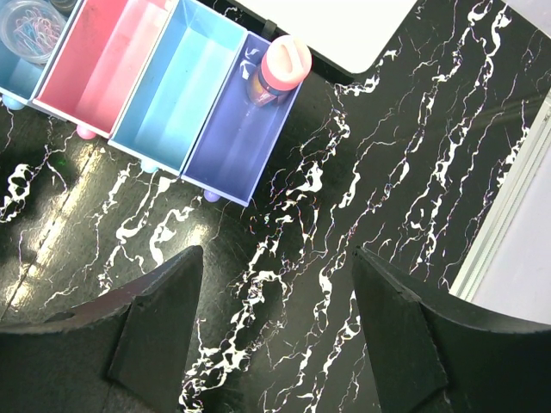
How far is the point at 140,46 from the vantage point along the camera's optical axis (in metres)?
0.39

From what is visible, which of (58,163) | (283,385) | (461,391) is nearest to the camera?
(461,391)

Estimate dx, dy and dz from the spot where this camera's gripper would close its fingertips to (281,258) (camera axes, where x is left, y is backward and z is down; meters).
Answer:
(-0.005, -0.294, 0.044)

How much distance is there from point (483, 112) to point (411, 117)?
0.11m

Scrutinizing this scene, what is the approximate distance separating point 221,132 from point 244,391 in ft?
1.11

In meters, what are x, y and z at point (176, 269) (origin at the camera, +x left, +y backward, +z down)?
(0.035, -0.114, 0.020)

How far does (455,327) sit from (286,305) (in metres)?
0.40

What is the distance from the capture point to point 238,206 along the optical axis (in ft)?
1.41

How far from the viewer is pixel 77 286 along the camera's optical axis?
402 mm

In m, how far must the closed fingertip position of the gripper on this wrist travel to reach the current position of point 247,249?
0.29

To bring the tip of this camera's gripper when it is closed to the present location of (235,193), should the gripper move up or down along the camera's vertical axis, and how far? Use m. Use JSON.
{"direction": "up", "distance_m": 0.041}

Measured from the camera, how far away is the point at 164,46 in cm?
35.0

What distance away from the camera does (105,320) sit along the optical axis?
0.235 feet

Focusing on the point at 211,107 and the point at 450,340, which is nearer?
the point at 450,340

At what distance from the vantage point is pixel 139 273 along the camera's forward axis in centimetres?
41.3

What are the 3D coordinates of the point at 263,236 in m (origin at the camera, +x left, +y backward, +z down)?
(0.020, -0.437, 0.034)

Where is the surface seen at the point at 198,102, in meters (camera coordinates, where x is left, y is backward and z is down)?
(0.097, -0.407, -0.130)

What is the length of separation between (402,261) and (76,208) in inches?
16.83

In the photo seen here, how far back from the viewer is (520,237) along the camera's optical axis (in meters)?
0.52

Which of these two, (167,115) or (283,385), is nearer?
(167,115)

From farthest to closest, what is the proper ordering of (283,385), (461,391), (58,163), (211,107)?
(283,385)
(58,163)
(211,107)
(461,391)

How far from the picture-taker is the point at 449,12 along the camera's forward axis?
46.1 cm

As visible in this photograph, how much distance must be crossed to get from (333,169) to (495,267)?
0.31 metres

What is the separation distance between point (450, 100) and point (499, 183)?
0.14 meters

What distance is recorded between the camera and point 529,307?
1.494 feet

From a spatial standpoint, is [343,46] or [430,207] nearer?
[343,46]

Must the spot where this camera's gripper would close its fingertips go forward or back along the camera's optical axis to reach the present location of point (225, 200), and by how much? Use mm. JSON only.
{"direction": "forward", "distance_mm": 276}
